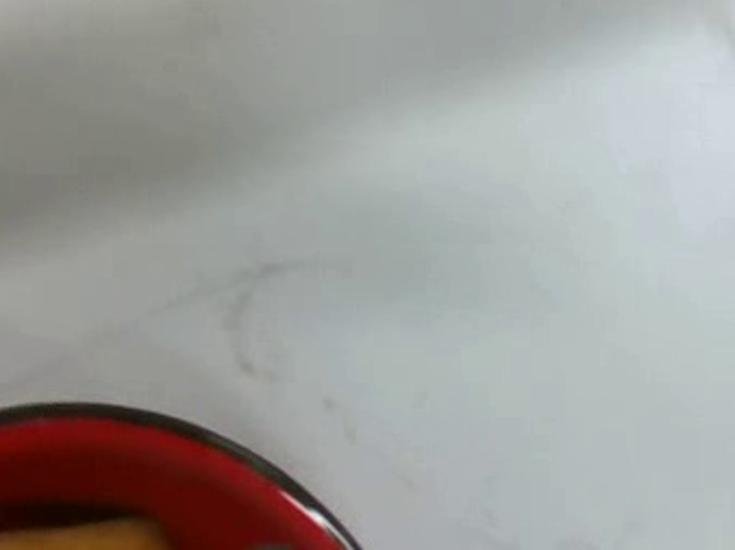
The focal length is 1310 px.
[request] how far away is pixel (488, 348) from the camera in this shot
[inches]
[reply] 13.8 inches, roughly.
[request] need distance pixel (435, 42) to pixel (723, 292)
[inches]
[reply] 4.1 inches or so.
[request] How distant is pixel (85, 31) from pixel (488, 348) in inches?
[reply] It's about 5.5 inches.
[request] Please give distance of pixel (401, 425) from pixel (455, 38). [inches]
[reply] My estimate is 4.3 inches.
[request] Compute the depth of pixel (455, 38) in camera coordinates. [inches]
[reply] It's 14.5 inches away.
